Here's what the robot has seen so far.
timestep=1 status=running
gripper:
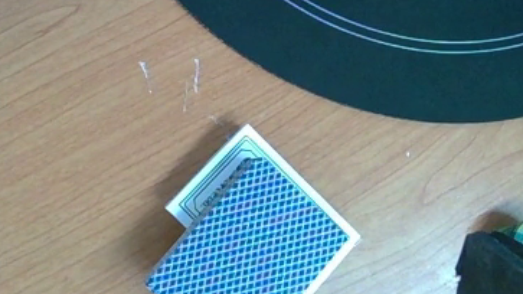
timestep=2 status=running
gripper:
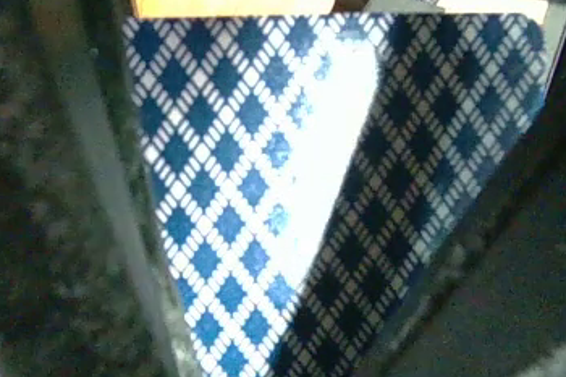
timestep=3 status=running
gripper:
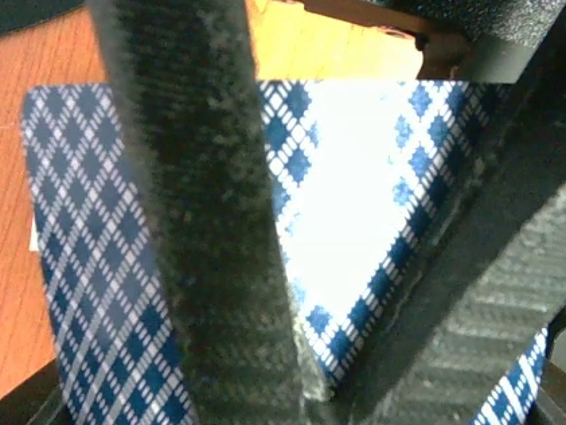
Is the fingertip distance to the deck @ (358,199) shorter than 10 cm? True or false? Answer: true
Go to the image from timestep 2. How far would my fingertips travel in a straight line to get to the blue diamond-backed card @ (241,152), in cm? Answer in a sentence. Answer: The separation between the fingertips and the blue diamond-backed card @ (241,152) measures 5.0 cm.
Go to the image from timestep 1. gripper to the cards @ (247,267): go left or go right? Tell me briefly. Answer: The cards @ (247,267) are positioned to the gripper's right.
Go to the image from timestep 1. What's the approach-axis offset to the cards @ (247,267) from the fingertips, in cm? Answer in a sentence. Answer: Counting only the direction the gripper points, the cards @ (247,267) are ahead of the jaw tips by 14.2 cm.
